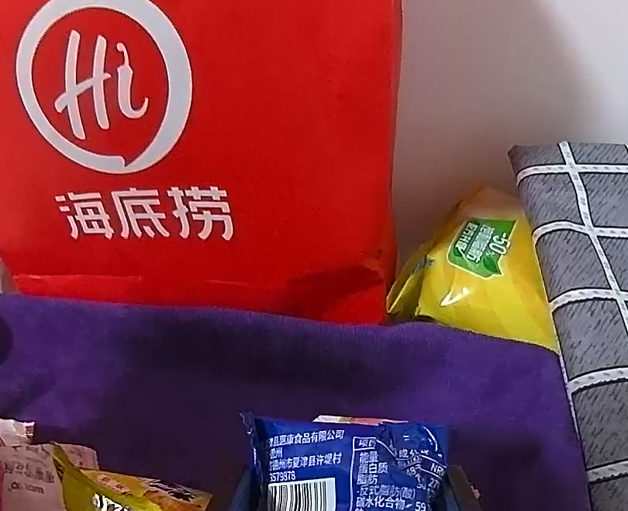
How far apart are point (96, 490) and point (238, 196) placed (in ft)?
0.406

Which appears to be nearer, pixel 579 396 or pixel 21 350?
pixel 579 396

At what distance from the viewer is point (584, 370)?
0.174 metres

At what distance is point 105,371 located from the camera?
0.789 feet

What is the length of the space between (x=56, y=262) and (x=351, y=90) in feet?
0.601

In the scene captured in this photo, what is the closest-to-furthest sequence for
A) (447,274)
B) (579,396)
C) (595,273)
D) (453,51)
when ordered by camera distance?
(579,396) < (595,273) < (447,274) < (453,51)

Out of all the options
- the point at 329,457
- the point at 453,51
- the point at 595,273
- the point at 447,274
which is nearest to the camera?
the point at 329,457

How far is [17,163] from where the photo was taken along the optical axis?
0.652ft

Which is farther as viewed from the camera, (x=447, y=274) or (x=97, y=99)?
(x=447, y=274)

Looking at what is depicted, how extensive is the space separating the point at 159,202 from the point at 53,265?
9.2 cm

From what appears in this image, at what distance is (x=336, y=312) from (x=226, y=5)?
14.7 centimetres

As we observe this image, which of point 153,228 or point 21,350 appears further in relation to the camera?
point 21,350

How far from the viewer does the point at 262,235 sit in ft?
0.674

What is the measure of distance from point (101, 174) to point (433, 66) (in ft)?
0.612

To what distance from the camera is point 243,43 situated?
15.5 centimetres

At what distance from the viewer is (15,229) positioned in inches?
8.99

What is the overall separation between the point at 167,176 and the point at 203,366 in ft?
0.324

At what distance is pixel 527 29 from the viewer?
0.770 feet

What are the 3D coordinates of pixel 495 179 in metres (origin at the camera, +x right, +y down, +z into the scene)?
(0.115, -0.053, 0.290)

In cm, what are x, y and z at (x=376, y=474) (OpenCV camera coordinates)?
(1.3, 4.6, 9.2)

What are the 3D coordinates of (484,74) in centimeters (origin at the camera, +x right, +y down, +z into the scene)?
(9.6, -11.1, 25.6)

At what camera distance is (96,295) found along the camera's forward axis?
0.808ft

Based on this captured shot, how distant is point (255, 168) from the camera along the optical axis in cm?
18.6
